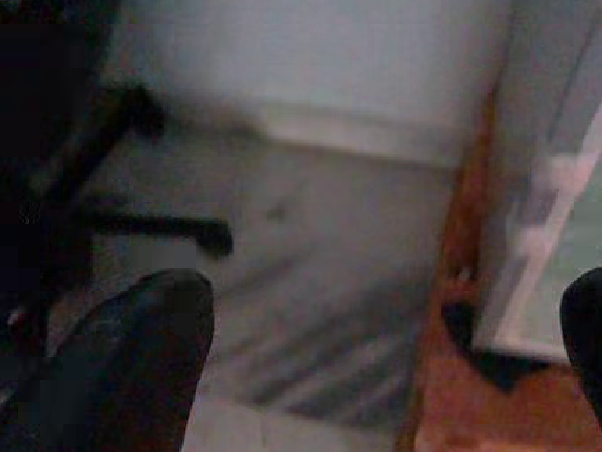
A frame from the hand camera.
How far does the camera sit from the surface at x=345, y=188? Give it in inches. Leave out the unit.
36.3

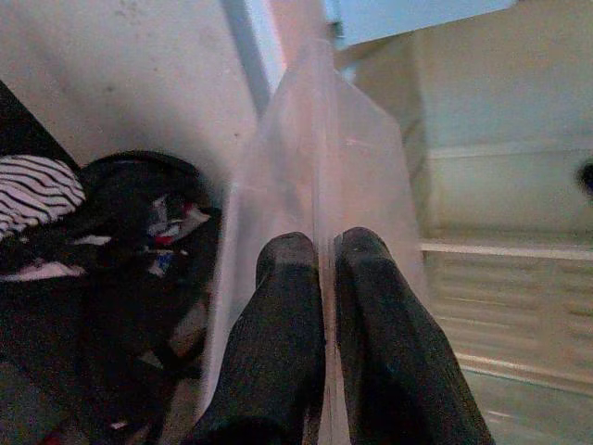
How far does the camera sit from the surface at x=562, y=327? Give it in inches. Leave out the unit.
16.1

